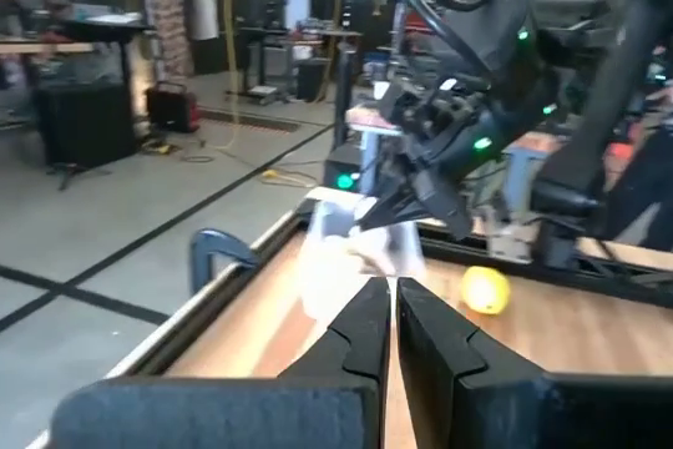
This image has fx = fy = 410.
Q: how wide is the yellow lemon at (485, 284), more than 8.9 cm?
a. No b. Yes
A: a
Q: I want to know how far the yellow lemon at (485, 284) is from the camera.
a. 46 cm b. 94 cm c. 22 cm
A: a
